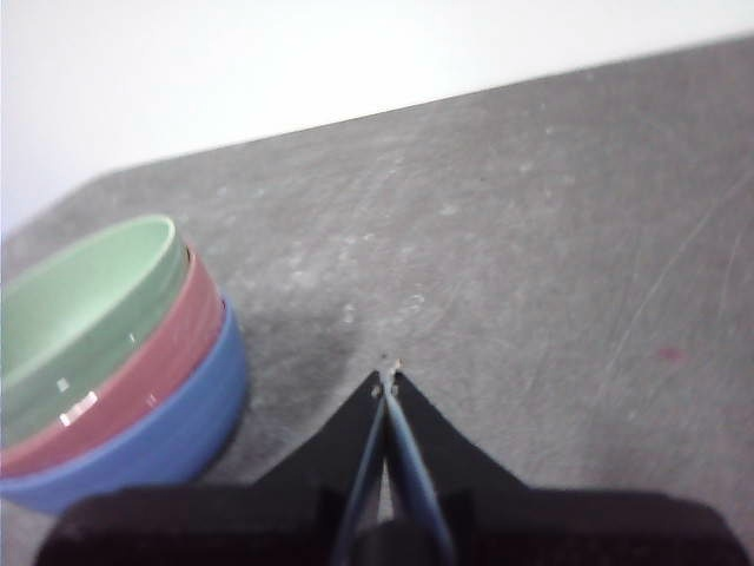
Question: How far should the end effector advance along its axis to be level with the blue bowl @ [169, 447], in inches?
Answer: 3.4 inches.

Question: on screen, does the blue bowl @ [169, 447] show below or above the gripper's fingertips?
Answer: Below.

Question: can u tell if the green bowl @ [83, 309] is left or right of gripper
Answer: Left.

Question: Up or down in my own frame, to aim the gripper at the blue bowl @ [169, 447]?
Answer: Down.

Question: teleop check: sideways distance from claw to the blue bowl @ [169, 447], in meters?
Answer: Left by 0.100 meters.

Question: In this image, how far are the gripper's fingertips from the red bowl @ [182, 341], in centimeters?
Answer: 14.7 centimeters.

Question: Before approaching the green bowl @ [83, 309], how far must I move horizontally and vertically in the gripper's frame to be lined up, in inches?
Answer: Left by 7.4 inches, then down by 2.5 inches.

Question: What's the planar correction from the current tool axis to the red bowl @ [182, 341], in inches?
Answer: Left by 3.7 inches, then down by 1.7 inches.

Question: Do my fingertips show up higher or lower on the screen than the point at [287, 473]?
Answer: Higher.

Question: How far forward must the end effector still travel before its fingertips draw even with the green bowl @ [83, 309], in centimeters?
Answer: 18.9 centimeters.

